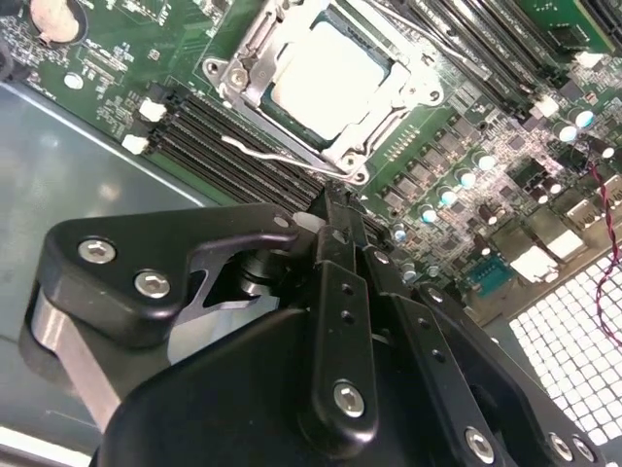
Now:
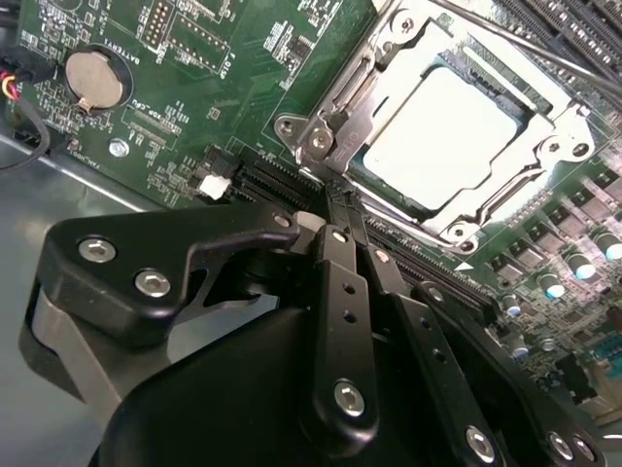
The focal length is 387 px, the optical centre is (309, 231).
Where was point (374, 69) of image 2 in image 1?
[276, 21]
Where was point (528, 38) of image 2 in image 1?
[387, 6]
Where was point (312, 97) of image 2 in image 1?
[231, 44]
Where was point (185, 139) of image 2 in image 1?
[130, 76]
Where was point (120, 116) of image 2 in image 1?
[75, 53]
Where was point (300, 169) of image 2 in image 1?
[224, 105]
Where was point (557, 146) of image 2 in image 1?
[414, 90]
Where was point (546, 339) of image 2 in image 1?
[431, 266]
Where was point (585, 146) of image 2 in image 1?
[437, 93]
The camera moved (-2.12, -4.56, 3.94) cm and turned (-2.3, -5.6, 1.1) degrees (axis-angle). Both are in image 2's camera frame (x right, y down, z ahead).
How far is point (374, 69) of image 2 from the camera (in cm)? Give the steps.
In image 1: (276, 21)
Lens distortion: small
With the camera's turn undone = (276, 21) rotated by (2.3, 5.6, -1.1) degrees = (309, 2)
Shift in y = 2 - 69 = -67 px
Pixels from centre = 2 - 231 = -229 px
Depth = (focal length * move down - pixels from centre * move ahead) / shift = (387 * (-4.56) - (-229) * 3.94) / (-67) = (-1764.72 - (-902.26)) / (-67) = -862.46 / (-67) = 12.9 cm
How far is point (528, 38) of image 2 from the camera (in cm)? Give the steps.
In image 1: (387, 6)
Lens distortion: small
With the camera's turn undone = (387, 6) rotated by (2.3, 5.6, -1.1) degrees = (425, -23)
Shift in x = 425 - 528 = -103 px
Pixels from centre = 425 - 309 = 116 px
Depth = (focal length * move right - pixels from centre * move ahead) / shift = (387 * (-2.12) - 116 * 3.94) / (-103) = (-820.44 - 457.04) / (-103) = -1277.48 / (-103) = 12.4 cm
